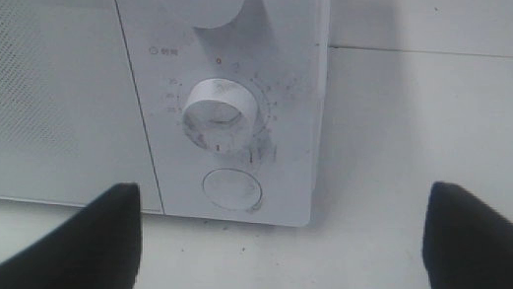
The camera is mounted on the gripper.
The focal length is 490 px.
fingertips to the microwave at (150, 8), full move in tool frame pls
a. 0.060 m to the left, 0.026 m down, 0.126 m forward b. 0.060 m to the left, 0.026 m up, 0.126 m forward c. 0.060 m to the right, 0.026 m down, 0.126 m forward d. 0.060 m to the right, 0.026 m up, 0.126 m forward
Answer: b.
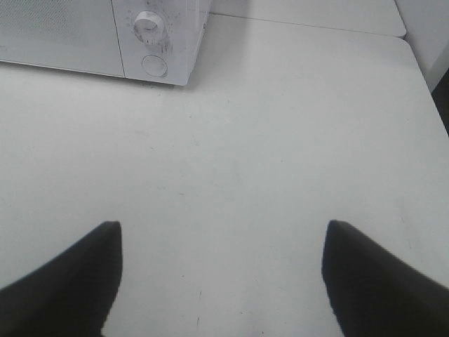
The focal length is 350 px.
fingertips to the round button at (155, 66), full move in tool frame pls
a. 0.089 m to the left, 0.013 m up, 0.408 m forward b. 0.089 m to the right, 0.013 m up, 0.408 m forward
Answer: a.
